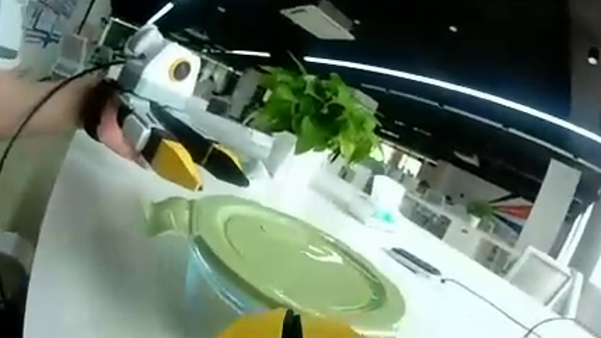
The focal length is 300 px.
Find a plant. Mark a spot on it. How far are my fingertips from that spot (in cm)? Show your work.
Where the fingertips would meet: pixel (322, 293), depth ≈ 12.8 cm
Plant: pixel (313, 107), depth ≈ 69.1 cm
Forward = object depth − fingertip depth = 69.1 − 12.8 = 56.3 cm
Right of the fingertips ≈ 2.4 cm
Down from the fingertips ≈ -20.8 cm
Total distance = √(forward² + right² + down²) = √(56.3² + 2.4² + (-20.8)²) = 60.1 cm
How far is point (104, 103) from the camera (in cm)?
27.7
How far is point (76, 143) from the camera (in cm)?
36.4
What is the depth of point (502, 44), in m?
2.45
